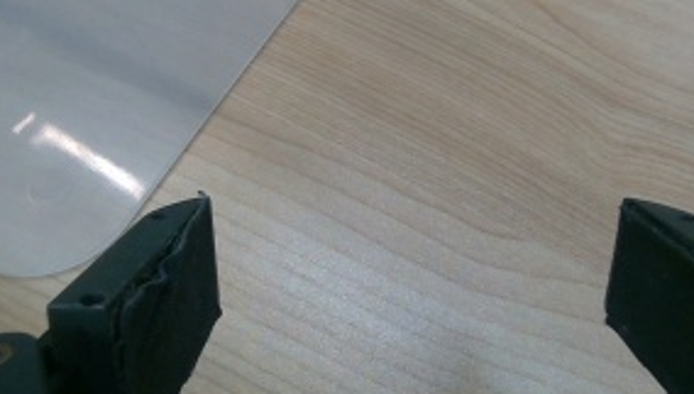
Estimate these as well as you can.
Input: How far would I have to move to get from the surface at (89, 250) to the surface at (96, 245) in a straight line in millimeters?
Output: 2
Input: Nearer to camera: the surface at (494, 179), or the surface at (179, 248)?
Output: surface at (179, 248)
Input: What's the spatial distance between the surface at (441, 334) and the surface at (179, 248) in millimeters?
Output: 89
Input: Tell me the distance from the camera to the surface at (614, 157). Give it in millimeters.
Output: 171
Input: Work out how far the surface at (494, 179) is from the surface at (18, 150). Give it in millimeters.
Output: 147
Input: Find the distance between the surface at (89, 250) and the camera. Give it in millimeters.
Output: 152
Input: Find the distance between the surface at (441, 334) and the camera. Give it in millimeters.
Output: 146
